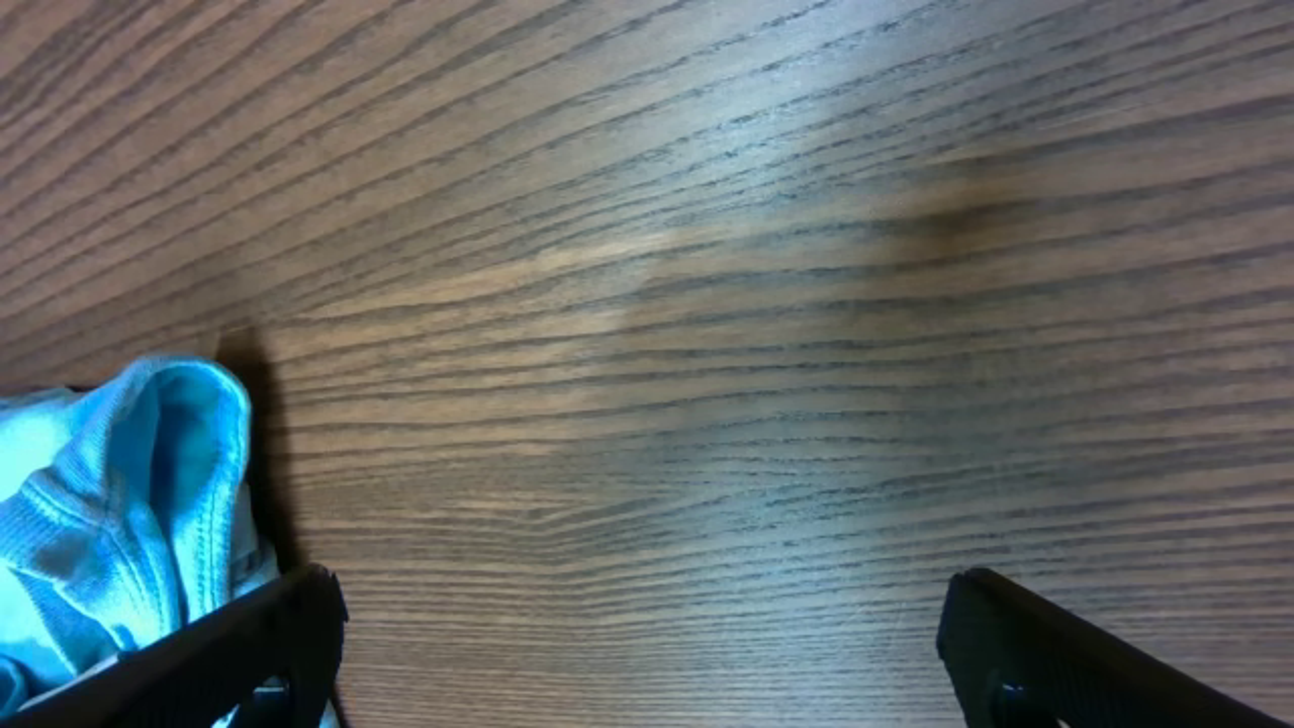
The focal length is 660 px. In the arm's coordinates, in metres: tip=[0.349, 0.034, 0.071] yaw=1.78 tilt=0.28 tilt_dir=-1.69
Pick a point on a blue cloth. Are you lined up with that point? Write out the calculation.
Blue cloth: pixel (132, 547)
Spot straight below the gripper: (725, 396)
Gap right in the image ≈ -0.158 m
Gap up in the image ≈ -0.046 m
Image right, in the arm's axes = (cos(yaw), sin(yaw)) = (cos(1.78), sin(1.78)) = (-0.208, 0.978)
Image up, in the arm's axes = (-sin(yaw), cos(yaw)) = (-0.978, -0.208)
Move = gap right × image right + gap up × image up = -0.158 × (-0.208, 0.978) + (-0.046) × (-0.978, -0.208) = (0.078, -0.145) m
Goal = tip + move = (0.349, 0.034) + (0.078, -0.145) = (0.427, -0.111) m
Length of the move = √(0.078² + (-0.145)²) = 0.165 m
Lined up (within 0.02 m)? 0.165 ≥ 0.02, so no
